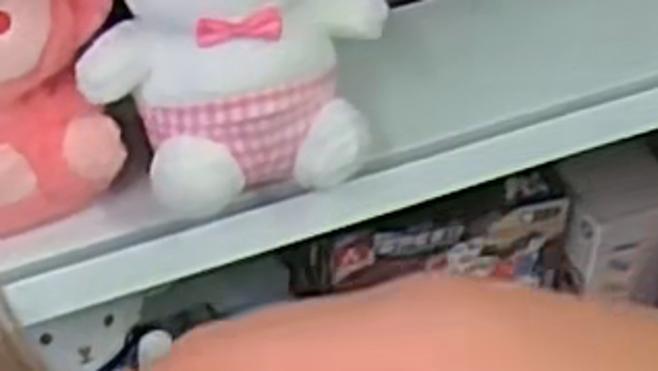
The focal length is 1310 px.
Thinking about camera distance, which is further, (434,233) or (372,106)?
(434,233)

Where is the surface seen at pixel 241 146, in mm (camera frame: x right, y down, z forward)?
(-54, -24, 808)

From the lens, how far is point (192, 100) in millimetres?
793

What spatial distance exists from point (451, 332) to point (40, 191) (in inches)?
24.29

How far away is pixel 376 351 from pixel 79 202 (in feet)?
2.010

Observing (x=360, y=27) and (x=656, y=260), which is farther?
(x=656, y=260)

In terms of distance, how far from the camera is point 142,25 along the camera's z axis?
77.6 cm

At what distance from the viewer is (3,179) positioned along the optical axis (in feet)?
2.573

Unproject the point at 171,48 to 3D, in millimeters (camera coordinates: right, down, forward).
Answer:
(-94, -81, 776)

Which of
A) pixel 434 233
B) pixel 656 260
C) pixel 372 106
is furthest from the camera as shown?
pixel 656 260

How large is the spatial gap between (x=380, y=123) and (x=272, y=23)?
0.190 meters

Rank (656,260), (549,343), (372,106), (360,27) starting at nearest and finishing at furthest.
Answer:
1. (549,343)
2. (360,27)
3. (372,106)
4. (656,260)

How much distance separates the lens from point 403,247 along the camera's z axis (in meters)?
1.113

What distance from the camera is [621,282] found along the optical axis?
1229 millimetres

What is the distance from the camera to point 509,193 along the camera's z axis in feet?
3.713

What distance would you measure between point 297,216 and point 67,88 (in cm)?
17.3

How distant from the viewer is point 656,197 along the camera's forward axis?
122.6 cm

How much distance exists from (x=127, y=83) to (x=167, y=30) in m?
0.045

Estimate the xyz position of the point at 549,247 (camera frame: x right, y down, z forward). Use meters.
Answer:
(0.199, 0.056, 1.182)

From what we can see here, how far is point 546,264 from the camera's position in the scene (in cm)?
118.5

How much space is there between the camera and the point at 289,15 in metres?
0.782

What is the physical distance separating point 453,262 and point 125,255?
412 mm
